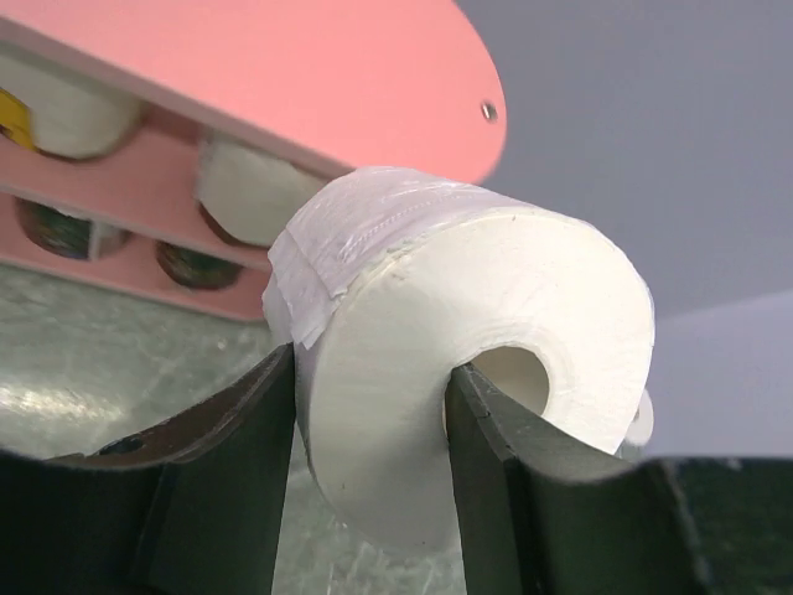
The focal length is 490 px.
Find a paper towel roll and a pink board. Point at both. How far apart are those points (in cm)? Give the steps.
Paper towel roll: pixel (411, 273), depth ≈ 11.6 cm
Pink board: pixel (337, 86), depth ≈ 27.0 cm
Difference in the image plane ≈ 11.9 cm
Depth difference = 27.0 - 11.6 = 15.4 cm
Straight-line distance = √(difference in the image plane² + depth difference²) = √(11.9² + 15.4²) = 19.5 cm
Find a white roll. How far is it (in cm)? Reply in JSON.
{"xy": [81, 117], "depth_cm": 29.5}
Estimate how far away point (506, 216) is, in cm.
11.8
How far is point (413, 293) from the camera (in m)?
0.118
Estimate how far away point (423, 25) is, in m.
0.323
